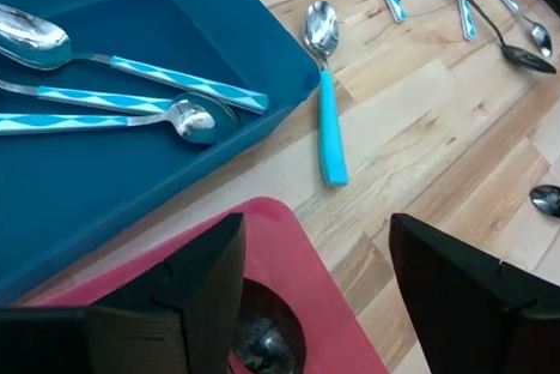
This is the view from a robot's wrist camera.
By how much should the gripper move forward to bring its tips level with the blue tray at pixel (x=13, y=203)?
(A) 0.29 metres (B) 0.18 metres (C) 0.11 metres (D) 0.07 metres
Answer: (C) 0.11 metres
Right or left: which way to slide the gripper toward the turquoise-and-white striped handle at pixel (x=243, y=98)?
(A) right (B) left
Answer: (B) left
Tell me the sideways offset of the blue tray at pixel (x=13, y=203) relative to the end effector.
(A) right 0.17 metres (B) left 0.17 metres
Answer: (B) left 0.17 metres
what's the forward distance to the turquoise-and-white striped handle at pixel (x=243, y=98) from the fingertips along the approach axis
(A) 0.05 metres (B) 0.08 metres (C) 0.13 metres (D) 0.21 metres
Answer: (D) 0.21 metres
